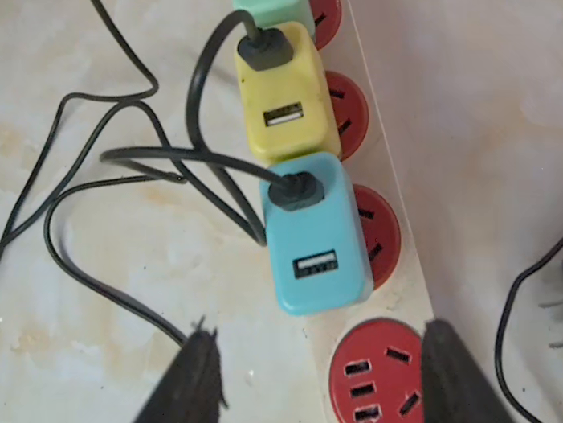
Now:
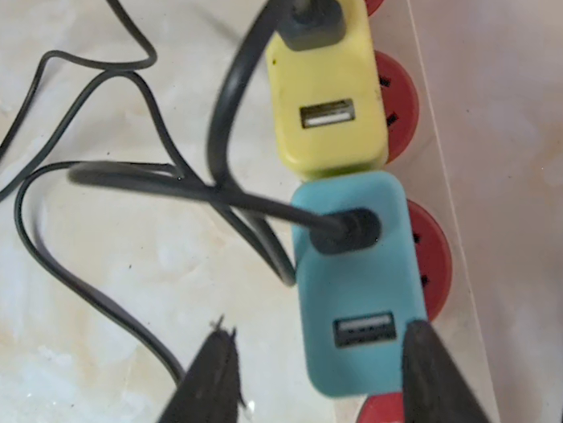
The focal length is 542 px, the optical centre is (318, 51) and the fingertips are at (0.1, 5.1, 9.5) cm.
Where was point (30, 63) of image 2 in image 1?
[52, 106]
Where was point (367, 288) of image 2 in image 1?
[316, 233]
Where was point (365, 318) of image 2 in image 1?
[316, 256]
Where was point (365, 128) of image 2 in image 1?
[311, 122]
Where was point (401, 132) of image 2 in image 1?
[354, 133]
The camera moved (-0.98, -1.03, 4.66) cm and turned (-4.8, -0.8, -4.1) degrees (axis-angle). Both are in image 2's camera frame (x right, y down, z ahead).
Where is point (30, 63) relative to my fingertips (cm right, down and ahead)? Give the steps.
Match in image 1: (52, 106)
Lens distortion: small
Corrected for the turn = (52, 106) rotated by (4.8, 0.8, 4.1) degrees = (61, 42)
Disparity in x = 61 − 30 = 31 px
Pixels from centre = 61 − 318 = -257 px
Depth = (focal length × move right − pixels from centre × move ahead) / disparity = (542 × (-0.98) − (-257) × 4.66) / 31 = (-531.16 − (-1197.62)) / 31 = 666.46 / 31 = 21.5 cm
Right of the camera = (x − centre x) × depth / focal length = (30 − 318) × 21.5 / 542 = -11.4 cm
Down from the camera = (y − centre y) × depth / focal length = (63 − 51) × 21.5 / 542 = 0.5 cm
Offset = (right, down, depth) − fingertips = (-11.4, 0.5, 21.5) − (0.1, 5.1, 9.5) = (-11.5, -4.6, 12.0) cm
Between the fingers? no
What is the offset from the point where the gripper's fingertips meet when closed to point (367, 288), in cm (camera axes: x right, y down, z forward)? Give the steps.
Match in image 1: (316, 233)
Lens distortion: small
Corrected for the turn = (316, 233) rotated by (4.8, 0.8, 4.1) degrees = (312, 183)
Disparity in y = 183 − 288 = -105 px
Pixels from centre = 183 − 51 = 132 px
Depth = (focal length × move down − pixels from centre × move ahead) / disparity = (542 × (-1.03) − 132 × 4.66) / (-105) = (-558.26 − 615.12) / (-105) = -1173.38 / (-105) = 11.2 cm
Right of the camera ≈ 1.0 cm
Down from the camera ≈ 4.5 cm
Offset = (right, down, depth) − fingertips = (1.0, 4.5, 11.2) − (0.1, 5.1, 9.5) = (0.9, -0.6, 1.7) cm
Between the fingers? no
